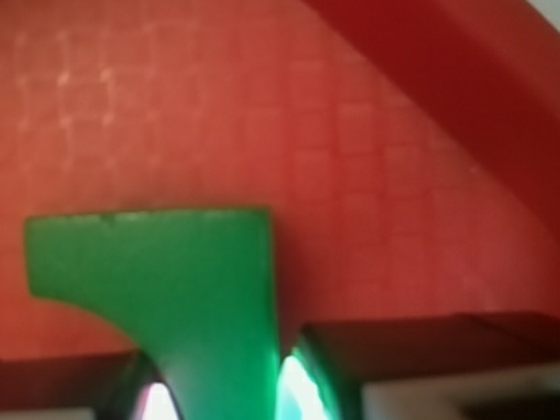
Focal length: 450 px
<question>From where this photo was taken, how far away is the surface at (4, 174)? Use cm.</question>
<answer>8.4 cm</answer>
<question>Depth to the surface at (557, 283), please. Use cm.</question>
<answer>9.2 cm</answer>
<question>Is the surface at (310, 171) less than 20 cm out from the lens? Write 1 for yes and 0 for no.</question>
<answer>1</answer>
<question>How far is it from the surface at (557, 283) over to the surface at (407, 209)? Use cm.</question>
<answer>3.5 cm</answer>
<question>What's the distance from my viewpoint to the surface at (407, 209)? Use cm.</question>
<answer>9.0 cm</answer>
